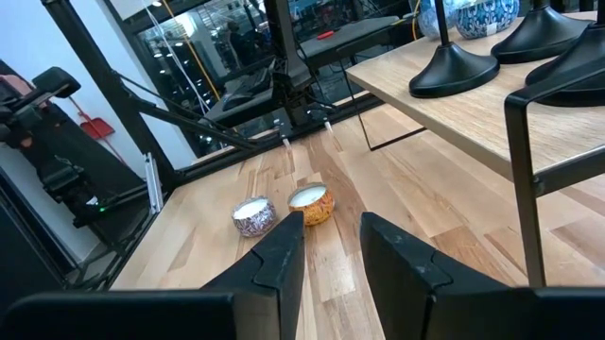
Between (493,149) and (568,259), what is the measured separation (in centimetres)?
17.0

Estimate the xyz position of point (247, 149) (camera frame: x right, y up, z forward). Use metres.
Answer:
(-0.158, 0.056, 0.780)

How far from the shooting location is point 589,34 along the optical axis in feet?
0.534

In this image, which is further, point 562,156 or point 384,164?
point 384,164

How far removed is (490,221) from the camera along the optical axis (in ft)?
1.007

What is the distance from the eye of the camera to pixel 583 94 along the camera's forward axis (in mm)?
152

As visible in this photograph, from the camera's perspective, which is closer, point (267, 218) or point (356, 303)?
point (356, 303)

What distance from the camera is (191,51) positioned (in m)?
3.512

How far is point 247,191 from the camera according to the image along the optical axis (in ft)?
1.955

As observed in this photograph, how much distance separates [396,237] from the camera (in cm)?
8.2

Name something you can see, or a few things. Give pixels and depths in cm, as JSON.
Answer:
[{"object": "shelf leg", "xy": [527, 179], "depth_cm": 12.8}]

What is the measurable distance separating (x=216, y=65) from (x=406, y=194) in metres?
3.655

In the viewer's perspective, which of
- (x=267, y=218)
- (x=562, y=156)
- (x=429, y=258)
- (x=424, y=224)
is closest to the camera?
(x=429, y=258)

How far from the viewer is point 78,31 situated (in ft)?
1.916

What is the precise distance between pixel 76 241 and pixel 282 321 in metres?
3.576

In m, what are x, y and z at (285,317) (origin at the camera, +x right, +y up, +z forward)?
(-0.005, -0.031, 0.064)

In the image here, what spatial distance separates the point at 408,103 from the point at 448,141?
0.071m

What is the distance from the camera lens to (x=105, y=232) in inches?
107.97
